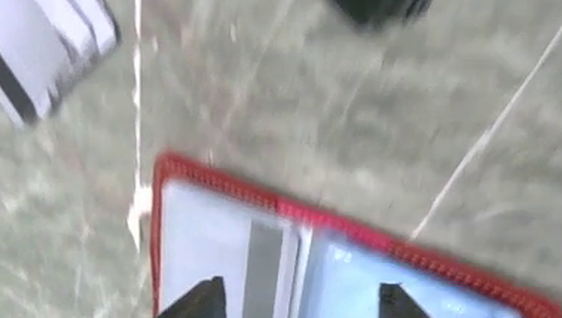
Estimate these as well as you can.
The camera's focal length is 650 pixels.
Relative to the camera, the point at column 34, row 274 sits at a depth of 33.4 centimetres.
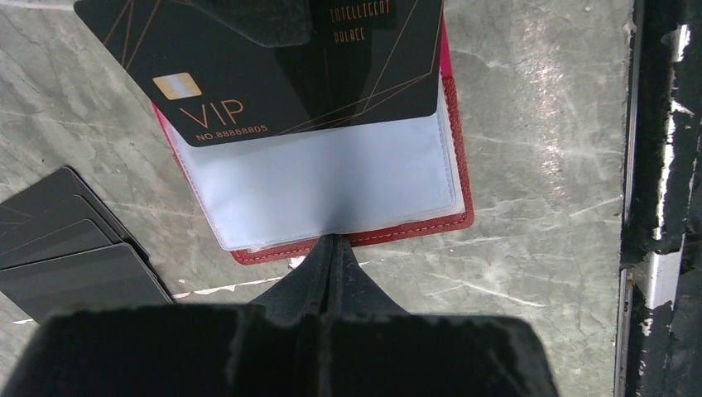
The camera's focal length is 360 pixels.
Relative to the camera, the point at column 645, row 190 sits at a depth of 12.8 centimetres.
